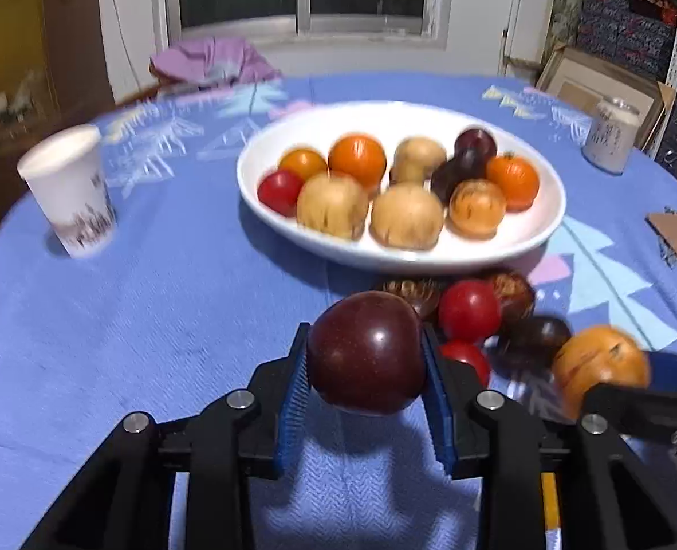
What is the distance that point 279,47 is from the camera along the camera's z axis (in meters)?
1.13

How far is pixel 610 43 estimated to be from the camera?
0.91 m

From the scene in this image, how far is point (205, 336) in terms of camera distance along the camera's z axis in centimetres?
18.1

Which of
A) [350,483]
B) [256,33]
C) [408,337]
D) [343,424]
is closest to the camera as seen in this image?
[408,337]

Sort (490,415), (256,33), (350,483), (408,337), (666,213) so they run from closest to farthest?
(490,415) → (408,337) → (350,483) → (666,213) → (256,33)

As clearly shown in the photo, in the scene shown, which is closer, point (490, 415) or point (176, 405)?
point (490, 415)

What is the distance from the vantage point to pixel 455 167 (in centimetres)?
22.4

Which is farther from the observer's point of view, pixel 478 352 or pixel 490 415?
pixel 478 352

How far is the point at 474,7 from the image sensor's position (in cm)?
106.2

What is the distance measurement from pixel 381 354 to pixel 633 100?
54.88 inches

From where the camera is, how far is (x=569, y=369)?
108 mm

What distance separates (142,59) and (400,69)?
3.433 feet

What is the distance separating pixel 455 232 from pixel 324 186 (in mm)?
94

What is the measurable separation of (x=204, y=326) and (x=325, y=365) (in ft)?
0.37

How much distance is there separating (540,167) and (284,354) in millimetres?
252

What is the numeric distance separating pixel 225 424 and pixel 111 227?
0.788 ft

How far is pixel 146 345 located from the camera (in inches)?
6.83

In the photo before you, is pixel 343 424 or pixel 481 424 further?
pixel 343 424

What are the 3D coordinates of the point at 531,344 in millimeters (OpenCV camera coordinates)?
(87, 33, 141)

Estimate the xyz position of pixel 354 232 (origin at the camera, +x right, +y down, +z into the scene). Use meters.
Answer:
(0.009, -0.025, 0.209)

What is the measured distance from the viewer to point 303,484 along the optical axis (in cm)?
12.8

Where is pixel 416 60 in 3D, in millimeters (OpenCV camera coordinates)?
(310, -876, 1226)

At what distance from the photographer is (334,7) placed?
112.1cm
